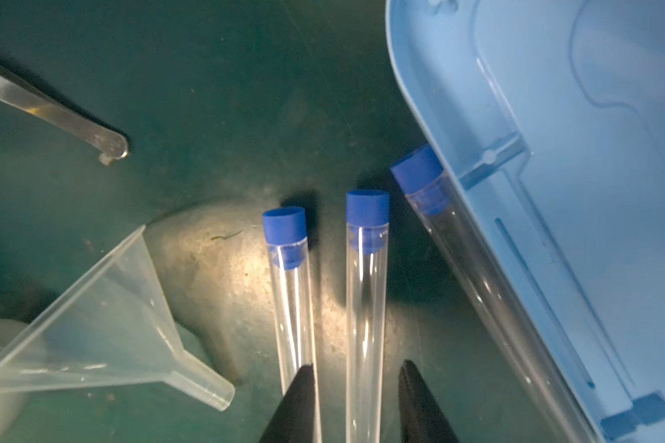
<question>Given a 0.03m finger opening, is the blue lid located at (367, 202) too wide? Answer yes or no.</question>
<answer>no</answer>
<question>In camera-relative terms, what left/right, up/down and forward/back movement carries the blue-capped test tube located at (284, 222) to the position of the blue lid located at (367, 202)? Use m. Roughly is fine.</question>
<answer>right: 0.03, then up: 0.01, then back: 0.00</answer>
